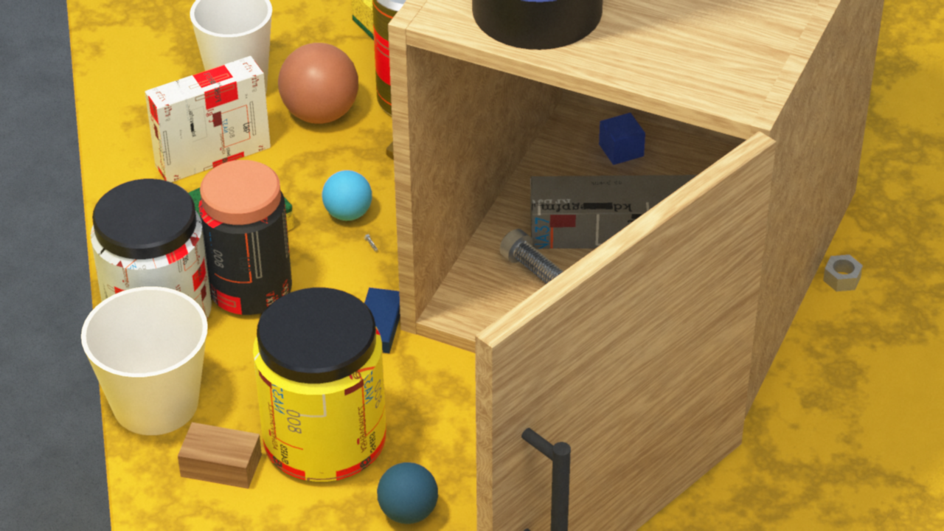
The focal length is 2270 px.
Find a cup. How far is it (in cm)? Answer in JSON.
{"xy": [233, 32], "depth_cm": 191.4}
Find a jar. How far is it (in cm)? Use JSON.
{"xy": [245, 236], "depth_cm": 167.0}
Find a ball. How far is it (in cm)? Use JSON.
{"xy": [407, 493], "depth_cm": 155.9}
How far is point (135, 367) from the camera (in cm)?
168.0
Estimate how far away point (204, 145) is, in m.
1.83
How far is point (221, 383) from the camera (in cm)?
168.5
